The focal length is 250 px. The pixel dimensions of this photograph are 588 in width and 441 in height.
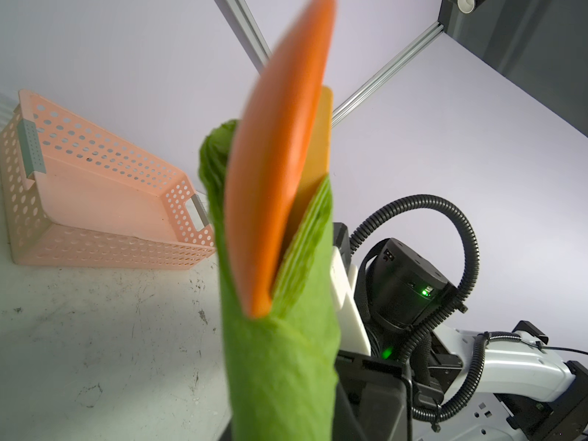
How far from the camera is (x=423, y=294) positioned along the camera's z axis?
0.204 metres

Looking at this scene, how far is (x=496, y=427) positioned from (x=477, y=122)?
720mm

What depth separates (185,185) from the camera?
1.841 feet

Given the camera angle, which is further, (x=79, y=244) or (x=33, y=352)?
(x=79, y=244)

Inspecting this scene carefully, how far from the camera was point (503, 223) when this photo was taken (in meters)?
0.687

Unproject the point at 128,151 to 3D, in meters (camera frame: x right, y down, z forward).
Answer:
(-0.305, -0.119, 0.455)

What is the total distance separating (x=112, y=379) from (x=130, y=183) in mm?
348

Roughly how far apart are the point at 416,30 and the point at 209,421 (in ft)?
3.497

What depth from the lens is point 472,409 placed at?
0.356m

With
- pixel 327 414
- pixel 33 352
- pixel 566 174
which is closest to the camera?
pixel 327 414

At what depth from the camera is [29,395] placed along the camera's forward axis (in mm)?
223

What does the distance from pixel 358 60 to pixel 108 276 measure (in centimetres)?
80.0

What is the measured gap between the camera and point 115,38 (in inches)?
16.63

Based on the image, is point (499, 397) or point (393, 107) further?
point (393, 107)

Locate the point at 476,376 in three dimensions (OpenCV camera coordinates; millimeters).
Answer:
(176, 140, 241)

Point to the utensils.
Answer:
(272, 172)

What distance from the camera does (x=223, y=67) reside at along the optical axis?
55.7cm

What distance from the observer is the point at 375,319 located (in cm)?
21.4
